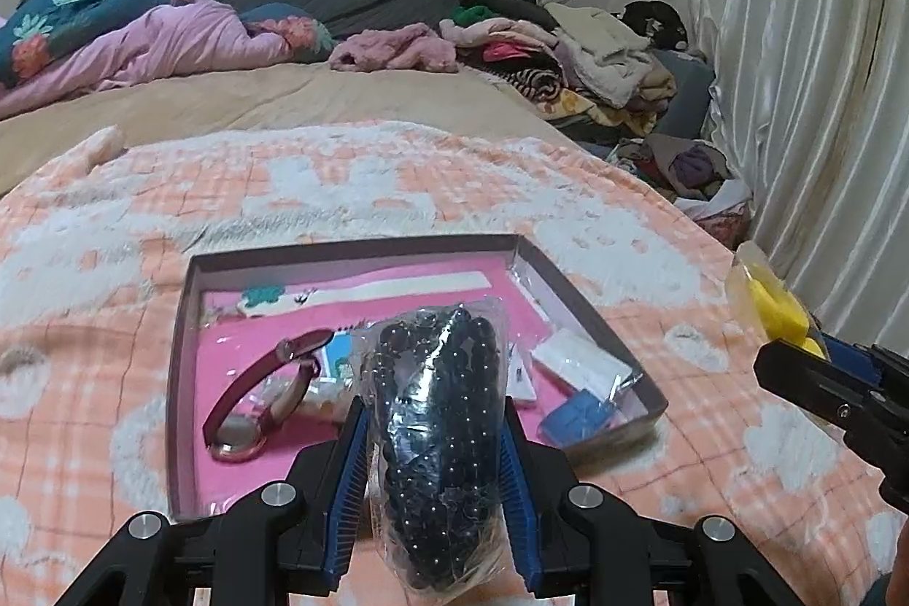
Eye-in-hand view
- Not the length, the width: how wide is the slippery bead bag? No need to be exact. Write skip for anything that's not in the picture.
- 3 centimeters.
- Point to the tray, then give the depth in centimeters. Write skip for anything that's not in the picture.
- (179, 364), 25 centimeters
